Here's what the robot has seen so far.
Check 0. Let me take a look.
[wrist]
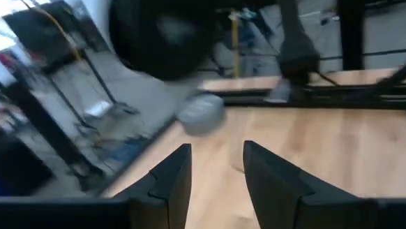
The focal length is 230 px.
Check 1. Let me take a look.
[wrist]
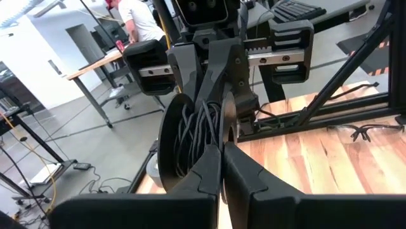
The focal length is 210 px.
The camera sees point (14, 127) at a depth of 221.8 centimeters.
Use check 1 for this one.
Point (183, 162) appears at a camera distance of 12.4 centimeters.
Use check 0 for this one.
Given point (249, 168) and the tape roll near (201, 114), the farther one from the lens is the tape roll near (201, 114).
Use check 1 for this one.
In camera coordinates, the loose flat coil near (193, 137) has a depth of 12.9 centimeters.
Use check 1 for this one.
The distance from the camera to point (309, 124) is 57.4 centimeters.
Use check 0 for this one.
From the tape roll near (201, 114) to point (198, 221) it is 31.0 centimeters.
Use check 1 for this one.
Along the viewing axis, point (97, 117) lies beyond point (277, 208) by 390.8 centimeters.
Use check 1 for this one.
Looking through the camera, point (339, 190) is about 41.5 centimeters away.
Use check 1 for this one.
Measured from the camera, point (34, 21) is 453.0 centimeters away.
